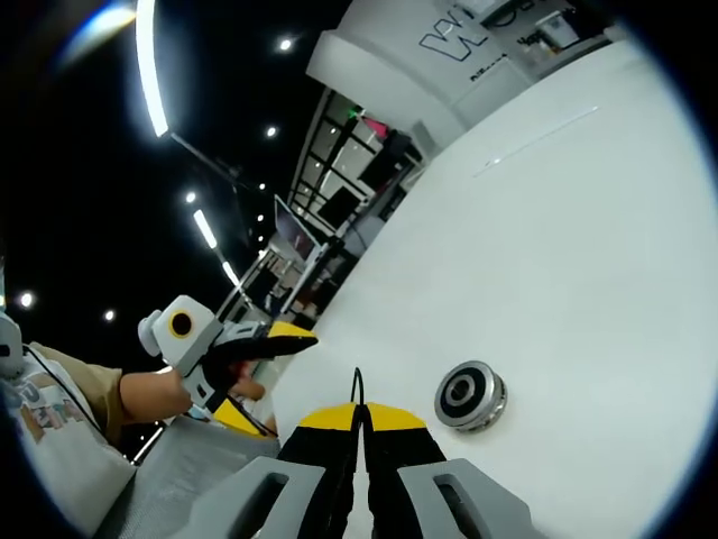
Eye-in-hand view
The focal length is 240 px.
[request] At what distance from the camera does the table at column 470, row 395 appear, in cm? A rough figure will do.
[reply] 11 cm
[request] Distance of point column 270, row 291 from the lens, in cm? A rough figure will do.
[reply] 316 cm
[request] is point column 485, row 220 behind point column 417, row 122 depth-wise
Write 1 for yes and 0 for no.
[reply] 0
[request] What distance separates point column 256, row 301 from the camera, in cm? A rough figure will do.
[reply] 316 cm
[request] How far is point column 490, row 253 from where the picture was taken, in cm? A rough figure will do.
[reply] 21 cm
